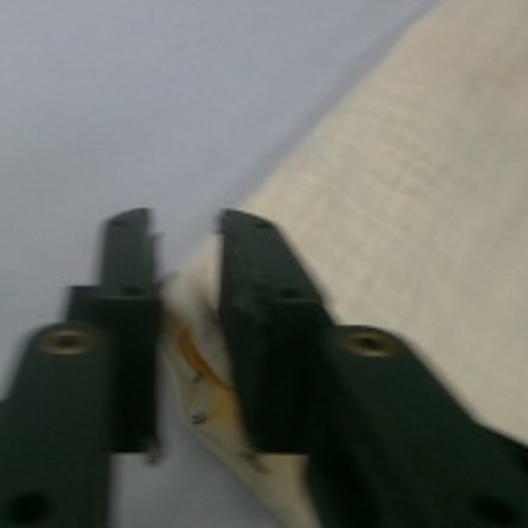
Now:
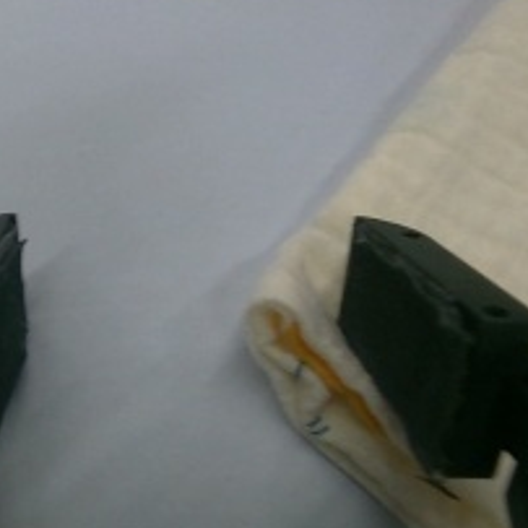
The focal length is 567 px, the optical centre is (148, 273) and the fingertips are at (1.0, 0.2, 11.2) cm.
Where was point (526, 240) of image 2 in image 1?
[387, 262]
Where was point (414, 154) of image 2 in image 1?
[298, 186]
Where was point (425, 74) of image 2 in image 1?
[304, 130]
